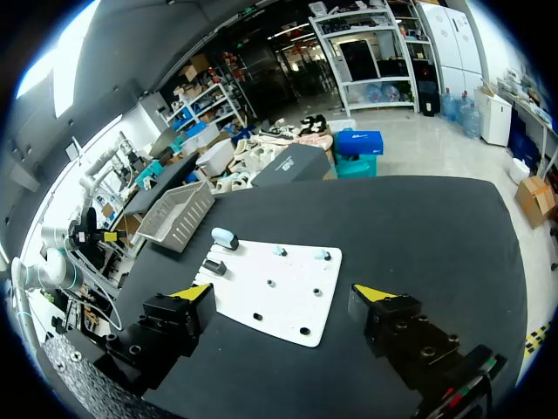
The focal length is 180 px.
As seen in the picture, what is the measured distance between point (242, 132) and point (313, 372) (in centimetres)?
362.3

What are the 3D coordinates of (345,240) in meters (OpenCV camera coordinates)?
(0.107, 0.036, 0.298)

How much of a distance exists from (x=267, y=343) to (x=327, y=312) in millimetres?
102

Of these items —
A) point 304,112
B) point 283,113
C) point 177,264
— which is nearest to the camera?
point 177,264

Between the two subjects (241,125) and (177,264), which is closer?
(177,264)

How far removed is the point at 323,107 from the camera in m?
3.227

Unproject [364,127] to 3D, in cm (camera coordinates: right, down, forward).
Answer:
(112.1, -126.0, 211.0)

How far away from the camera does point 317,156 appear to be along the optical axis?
782 mm

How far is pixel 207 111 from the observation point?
3285mm

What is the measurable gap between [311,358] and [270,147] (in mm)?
1089

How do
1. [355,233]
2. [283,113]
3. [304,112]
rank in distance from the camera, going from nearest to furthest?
[355,233]
[304,112]
[283,113]

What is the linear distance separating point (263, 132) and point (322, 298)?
3.900 ft

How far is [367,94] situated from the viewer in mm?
2219

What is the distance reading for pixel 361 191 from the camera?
35.5 centimetres

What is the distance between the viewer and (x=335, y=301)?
0.237 metres

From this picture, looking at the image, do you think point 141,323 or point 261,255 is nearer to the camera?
point 141,323

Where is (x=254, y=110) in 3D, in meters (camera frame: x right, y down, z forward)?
(-0.615, -2.332, 3.421)

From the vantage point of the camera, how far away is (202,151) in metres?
2.481

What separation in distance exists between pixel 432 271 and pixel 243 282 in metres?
0.316

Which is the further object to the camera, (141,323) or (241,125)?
(241,125)

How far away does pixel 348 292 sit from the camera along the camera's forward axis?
0.779ft

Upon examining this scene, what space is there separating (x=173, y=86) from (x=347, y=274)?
5.540 meters

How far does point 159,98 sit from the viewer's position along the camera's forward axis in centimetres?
350.4
